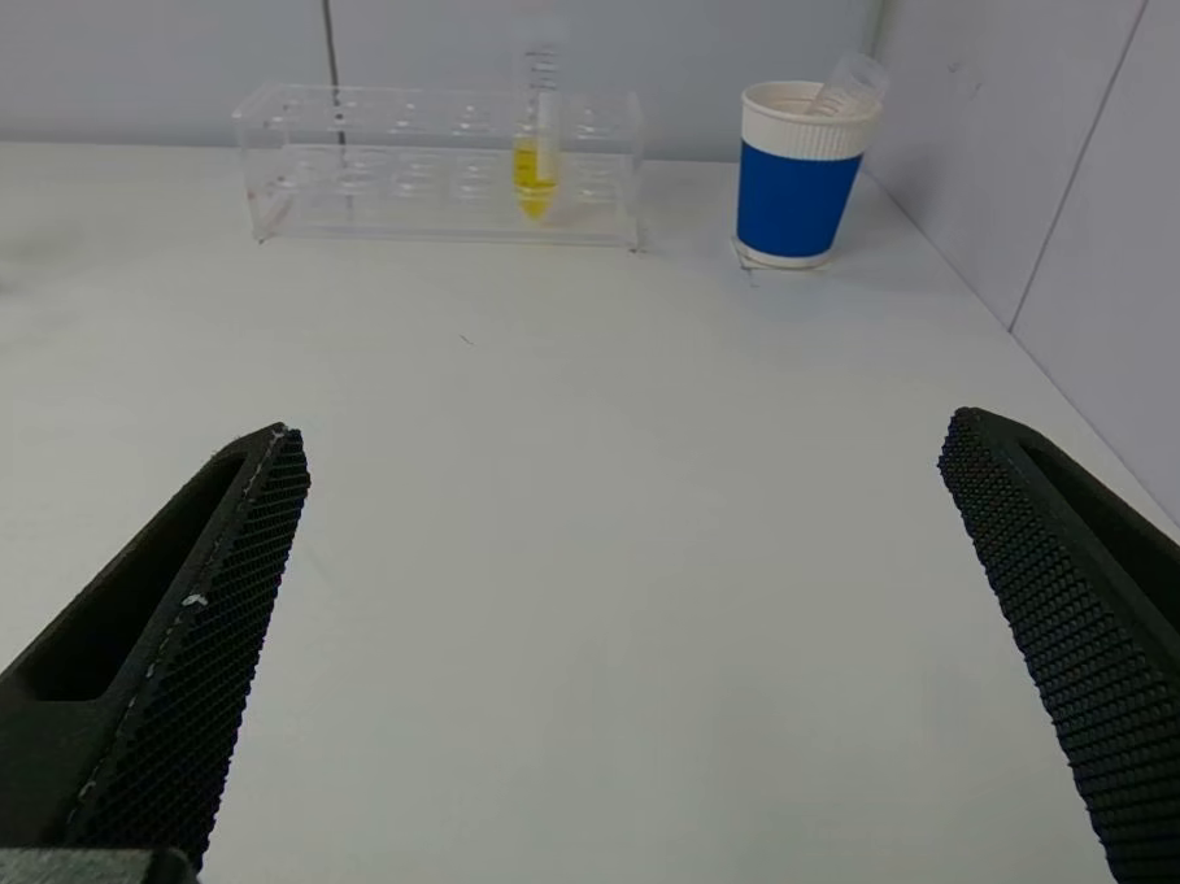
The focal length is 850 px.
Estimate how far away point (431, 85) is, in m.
0.65
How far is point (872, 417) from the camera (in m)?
0.39
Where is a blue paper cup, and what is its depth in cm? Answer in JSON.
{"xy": [804, 147], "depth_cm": 45.6}
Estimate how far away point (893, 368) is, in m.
0.42
